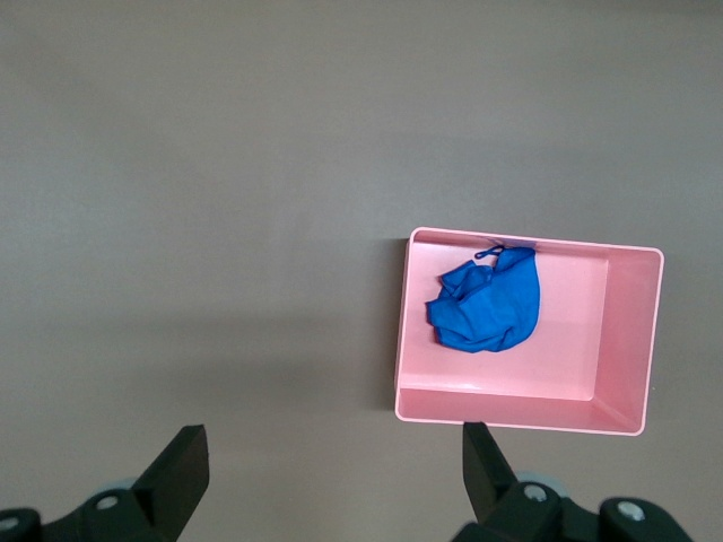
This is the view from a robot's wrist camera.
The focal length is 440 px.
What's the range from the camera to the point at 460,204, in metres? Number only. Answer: 0.635
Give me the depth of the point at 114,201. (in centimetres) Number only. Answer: 61.9
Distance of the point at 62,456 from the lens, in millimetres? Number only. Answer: 636
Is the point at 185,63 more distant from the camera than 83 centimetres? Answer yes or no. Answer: No.
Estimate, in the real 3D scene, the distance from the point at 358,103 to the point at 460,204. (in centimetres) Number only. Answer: 20.6
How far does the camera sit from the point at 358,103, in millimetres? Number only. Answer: 622
